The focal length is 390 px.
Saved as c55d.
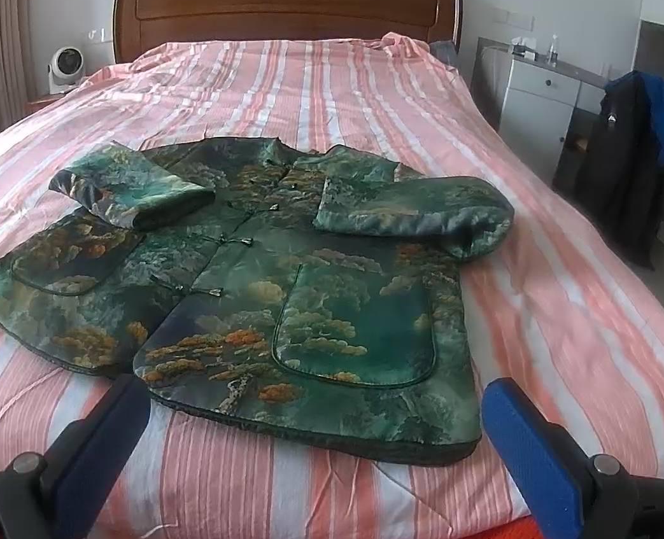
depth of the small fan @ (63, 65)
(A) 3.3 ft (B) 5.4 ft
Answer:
(B) 5.4 ft
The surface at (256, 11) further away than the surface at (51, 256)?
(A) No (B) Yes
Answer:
(B) Yes
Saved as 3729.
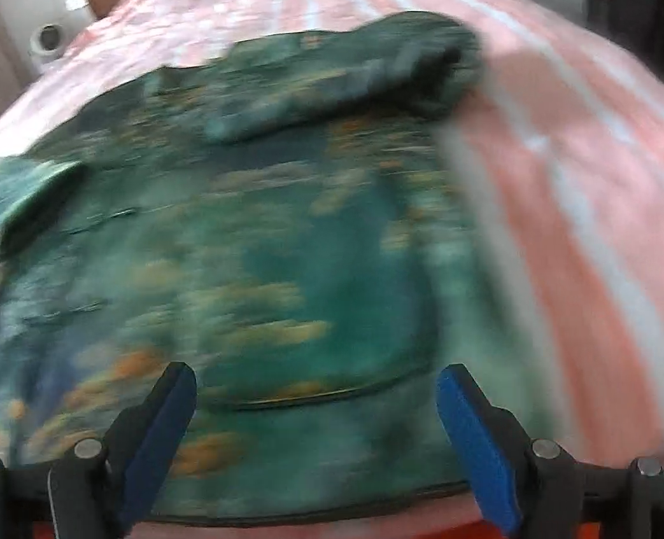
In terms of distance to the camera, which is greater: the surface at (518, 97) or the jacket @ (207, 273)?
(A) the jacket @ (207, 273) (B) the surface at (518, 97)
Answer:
(B) the surface at (518, 97)
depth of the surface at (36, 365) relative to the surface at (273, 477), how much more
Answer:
0.2 ft
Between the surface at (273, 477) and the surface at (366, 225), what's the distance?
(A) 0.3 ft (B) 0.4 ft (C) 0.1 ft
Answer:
(B) 0.4 ft
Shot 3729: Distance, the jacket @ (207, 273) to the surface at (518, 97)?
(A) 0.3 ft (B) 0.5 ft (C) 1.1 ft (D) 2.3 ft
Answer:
(C) 1.1 ft
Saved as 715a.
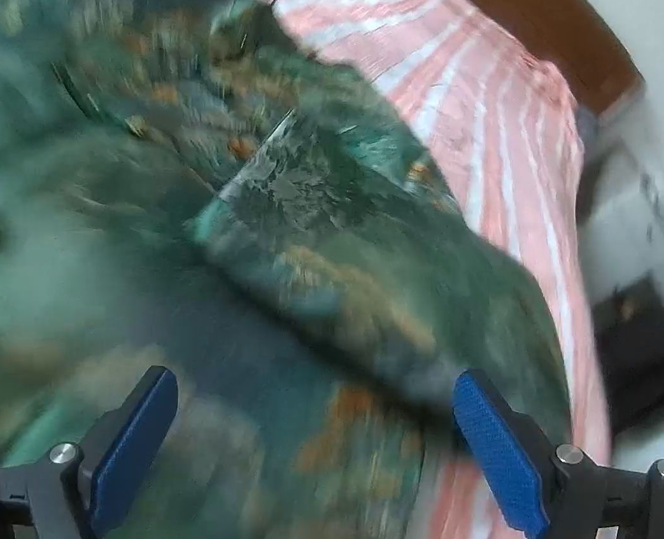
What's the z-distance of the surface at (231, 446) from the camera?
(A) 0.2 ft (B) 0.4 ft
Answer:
(B) 0.4 ft
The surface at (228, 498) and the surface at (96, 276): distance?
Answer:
0.3 ft
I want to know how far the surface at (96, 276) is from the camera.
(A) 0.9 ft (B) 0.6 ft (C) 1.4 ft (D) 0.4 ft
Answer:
(D) 0.4 ft
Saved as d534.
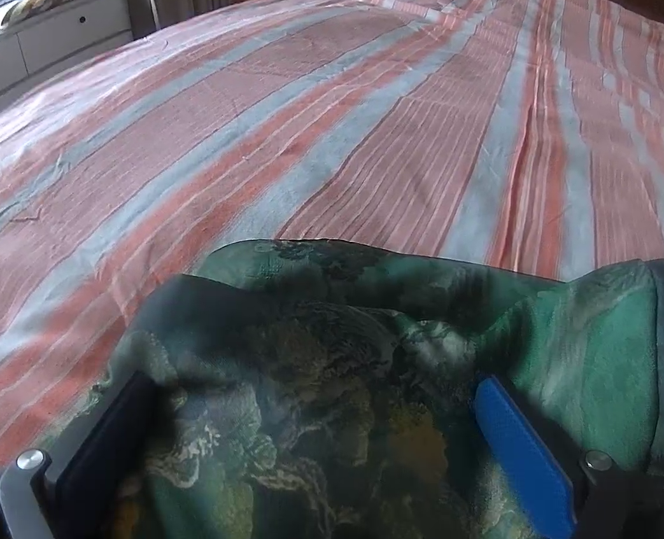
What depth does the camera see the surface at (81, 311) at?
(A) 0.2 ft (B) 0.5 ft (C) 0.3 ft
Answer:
(B) 0.5 ft
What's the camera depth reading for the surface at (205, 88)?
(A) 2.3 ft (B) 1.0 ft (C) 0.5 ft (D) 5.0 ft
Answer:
(B) 1.0 ft
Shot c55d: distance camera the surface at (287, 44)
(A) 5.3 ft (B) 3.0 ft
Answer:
(A) 5.3 ft
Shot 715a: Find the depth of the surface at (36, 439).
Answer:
0.3 ft
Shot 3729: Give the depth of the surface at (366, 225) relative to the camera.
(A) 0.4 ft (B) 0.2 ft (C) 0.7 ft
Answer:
(C) 0.7 ft
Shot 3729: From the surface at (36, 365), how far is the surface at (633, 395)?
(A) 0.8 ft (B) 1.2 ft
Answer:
(B) 1.2 ft
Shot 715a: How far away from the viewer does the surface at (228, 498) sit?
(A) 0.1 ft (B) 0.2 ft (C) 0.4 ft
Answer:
(C) 0.4 ft
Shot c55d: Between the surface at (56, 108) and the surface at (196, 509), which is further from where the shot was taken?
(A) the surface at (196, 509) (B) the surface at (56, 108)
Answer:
(B) the surface at (56, 108)
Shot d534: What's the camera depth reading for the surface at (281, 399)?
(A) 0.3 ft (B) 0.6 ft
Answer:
(A) 0.3 ft
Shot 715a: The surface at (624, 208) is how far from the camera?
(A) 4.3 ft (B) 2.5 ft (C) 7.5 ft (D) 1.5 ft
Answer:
(A) 4.3 ft
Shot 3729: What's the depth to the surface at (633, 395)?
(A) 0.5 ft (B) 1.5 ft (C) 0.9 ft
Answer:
(A) 0.5 ft
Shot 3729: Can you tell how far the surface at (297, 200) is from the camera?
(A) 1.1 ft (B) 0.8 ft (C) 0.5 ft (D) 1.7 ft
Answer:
(B) 0.8 ft
